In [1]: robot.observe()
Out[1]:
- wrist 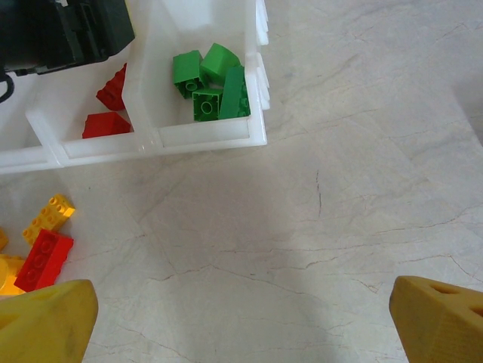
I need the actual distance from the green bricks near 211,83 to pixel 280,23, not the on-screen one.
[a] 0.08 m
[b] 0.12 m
b
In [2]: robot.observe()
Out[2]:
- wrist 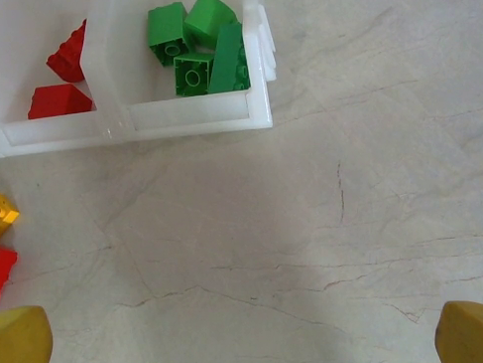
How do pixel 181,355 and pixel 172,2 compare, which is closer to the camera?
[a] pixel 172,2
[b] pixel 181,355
b
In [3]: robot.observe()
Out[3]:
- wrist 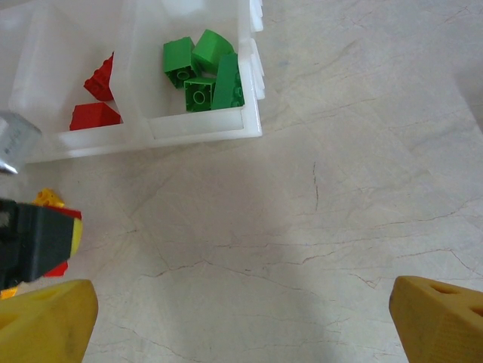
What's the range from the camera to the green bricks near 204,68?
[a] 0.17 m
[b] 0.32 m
b
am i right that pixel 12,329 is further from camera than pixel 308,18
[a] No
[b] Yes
a
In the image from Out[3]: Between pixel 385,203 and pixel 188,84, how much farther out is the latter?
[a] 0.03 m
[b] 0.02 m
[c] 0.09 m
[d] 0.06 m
d
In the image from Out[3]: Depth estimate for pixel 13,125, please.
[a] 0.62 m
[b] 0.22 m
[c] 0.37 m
b
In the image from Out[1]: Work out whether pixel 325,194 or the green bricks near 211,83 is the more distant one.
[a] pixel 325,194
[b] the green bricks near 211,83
b
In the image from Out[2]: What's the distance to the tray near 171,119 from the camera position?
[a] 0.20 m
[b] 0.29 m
b
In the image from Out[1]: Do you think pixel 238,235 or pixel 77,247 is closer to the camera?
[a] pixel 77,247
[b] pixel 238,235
b
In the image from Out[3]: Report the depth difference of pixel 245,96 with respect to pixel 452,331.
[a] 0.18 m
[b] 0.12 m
a
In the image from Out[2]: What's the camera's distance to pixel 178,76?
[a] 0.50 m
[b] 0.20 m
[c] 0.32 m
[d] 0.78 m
c
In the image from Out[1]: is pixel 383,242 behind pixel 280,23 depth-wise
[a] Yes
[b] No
b
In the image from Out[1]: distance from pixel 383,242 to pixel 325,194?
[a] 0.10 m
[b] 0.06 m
b
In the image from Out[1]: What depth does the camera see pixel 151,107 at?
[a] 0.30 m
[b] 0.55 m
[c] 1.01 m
a
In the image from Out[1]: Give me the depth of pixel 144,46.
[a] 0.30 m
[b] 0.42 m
a
